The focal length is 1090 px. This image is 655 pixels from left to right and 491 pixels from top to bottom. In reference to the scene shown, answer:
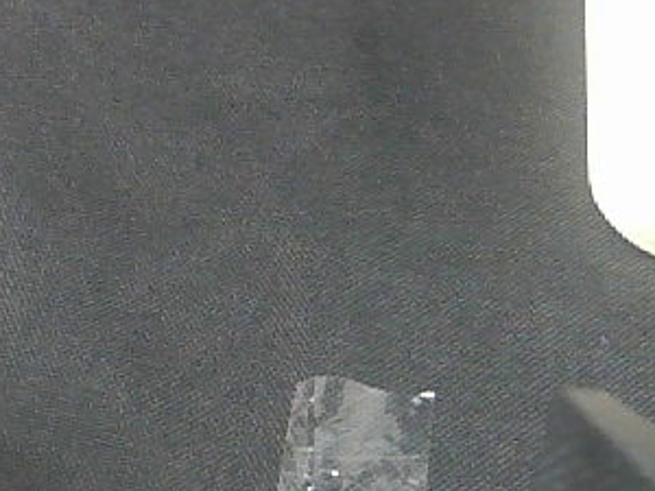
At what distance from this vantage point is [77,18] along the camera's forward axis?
42.5cm

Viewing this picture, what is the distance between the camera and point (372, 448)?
0.344m

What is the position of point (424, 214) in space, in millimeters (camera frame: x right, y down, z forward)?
(34, -11, 388)

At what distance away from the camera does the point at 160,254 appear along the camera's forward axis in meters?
0.373

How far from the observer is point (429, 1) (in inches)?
17.35

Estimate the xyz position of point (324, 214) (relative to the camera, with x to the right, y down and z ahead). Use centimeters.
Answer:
(-0.1, -1.1, 38.6)

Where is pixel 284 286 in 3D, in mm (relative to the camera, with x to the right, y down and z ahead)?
(-14, 14, 370)

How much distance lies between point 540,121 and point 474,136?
26mm

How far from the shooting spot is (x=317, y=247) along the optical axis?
1.243 ft

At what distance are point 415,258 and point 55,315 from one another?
124mm

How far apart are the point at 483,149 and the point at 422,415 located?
10.7 centimetres

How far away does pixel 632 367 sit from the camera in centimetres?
36.4

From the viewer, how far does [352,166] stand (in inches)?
15.64

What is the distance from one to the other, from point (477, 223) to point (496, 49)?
0.081 meters

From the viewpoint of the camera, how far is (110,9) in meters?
0.429

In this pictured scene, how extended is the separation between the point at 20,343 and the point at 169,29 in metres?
0.144

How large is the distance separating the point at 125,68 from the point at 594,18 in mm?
180

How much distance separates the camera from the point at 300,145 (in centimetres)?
40.1
